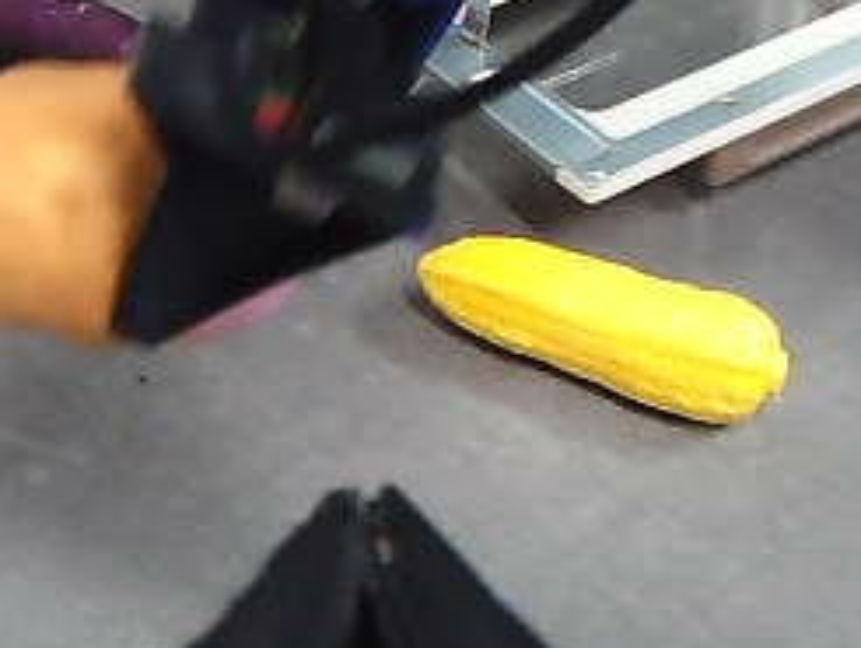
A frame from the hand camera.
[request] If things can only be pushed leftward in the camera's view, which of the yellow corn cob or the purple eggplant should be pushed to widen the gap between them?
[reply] the purple eggplant
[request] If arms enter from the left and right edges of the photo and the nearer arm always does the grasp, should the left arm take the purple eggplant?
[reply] yes
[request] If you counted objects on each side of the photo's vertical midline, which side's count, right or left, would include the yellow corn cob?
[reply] right
